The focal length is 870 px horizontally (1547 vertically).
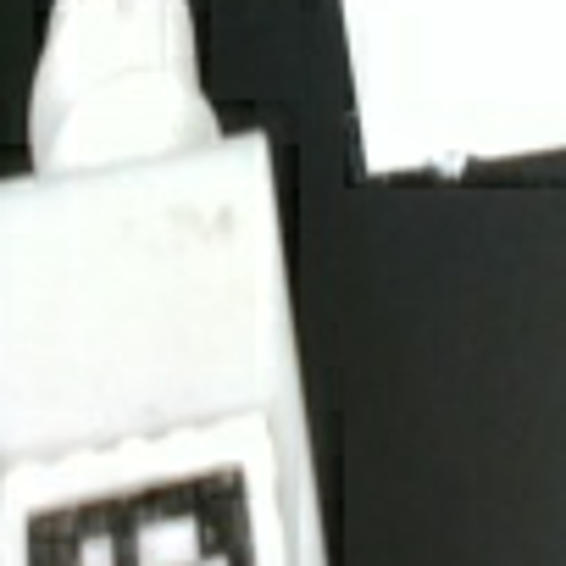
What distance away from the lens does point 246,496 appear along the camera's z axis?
77 millimetres

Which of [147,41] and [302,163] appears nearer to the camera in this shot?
[147,41]

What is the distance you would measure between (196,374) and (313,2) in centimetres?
7.2

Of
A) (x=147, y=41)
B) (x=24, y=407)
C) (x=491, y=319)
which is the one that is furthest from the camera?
(x=491, y=319)

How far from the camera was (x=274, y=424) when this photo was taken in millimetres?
80

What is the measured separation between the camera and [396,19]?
0.473 feet

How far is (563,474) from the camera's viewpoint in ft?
0.382

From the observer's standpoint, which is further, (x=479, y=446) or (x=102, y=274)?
(x=479, y=446)

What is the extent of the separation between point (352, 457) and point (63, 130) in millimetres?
44

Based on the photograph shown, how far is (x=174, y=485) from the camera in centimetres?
7.7

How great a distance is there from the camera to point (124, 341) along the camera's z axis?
0.082 metres

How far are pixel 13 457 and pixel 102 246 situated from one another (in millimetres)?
15

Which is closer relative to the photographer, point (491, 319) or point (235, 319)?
point (235, 319)

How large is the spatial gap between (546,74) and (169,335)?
8.1 cm

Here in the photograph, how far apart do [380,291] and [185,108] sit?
3.7 cm

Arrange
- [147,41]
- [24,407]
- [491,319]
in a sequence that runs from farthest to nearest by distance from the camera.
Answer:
[491,319] > [147,41] > [24,407]

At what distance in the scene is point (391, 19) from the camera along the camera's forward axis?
144 mm

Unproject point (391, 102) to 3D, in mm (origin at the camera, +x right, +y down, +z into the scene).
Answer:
(17, -16, 138)

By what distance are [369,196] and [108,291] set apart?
0.056m

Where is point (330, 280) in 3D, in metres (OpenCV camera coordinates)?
(0.007, 0.000, 0.125)

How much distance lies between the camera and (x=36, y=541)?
0.074m

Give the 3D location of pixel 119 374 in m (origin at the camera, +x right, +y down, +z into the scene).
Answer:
(-0.015, 0.005, 0.081)

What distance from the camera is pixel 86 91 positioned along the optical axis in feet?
0.330
